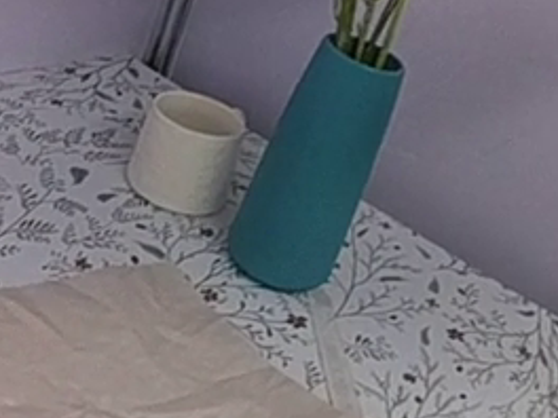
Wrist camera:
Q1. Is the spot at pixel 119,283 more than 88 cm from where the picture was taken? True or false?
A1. false

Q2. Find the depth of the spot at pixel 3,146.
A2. 65.6 cm

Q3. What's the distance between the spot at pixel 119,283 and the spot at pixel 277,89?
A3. 44.5 cm

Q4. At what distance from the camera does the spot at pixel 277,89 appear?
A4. 92.5 cm

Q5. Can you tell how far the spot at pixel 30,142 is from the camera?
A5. 68.3 cm

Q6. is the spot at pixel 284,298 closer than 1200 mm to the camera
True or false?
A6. true

